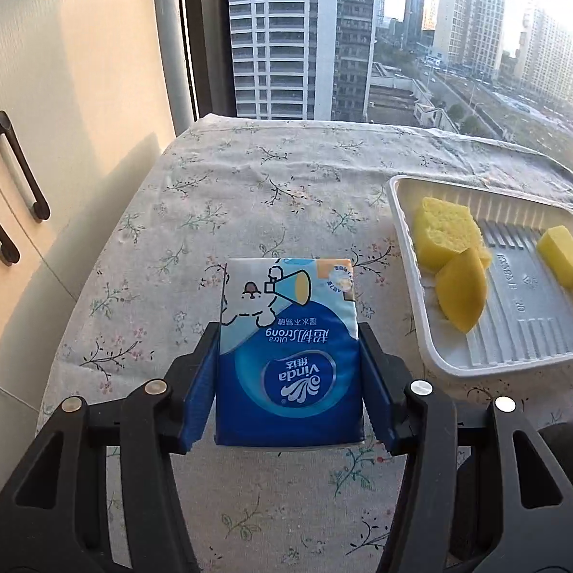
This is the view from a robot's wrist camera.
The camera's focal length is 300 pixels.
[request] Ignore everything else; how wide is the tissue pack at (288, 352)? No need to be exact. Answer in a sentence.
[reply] In reality, the tissue pack at (288, 352) is 2 in wide.
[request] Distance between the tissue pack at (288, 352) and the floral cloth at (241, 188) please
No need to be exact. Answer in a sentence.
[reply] The tissue pack at (288, 352) and the floral cloth at (241, 188) are 9 in apart.
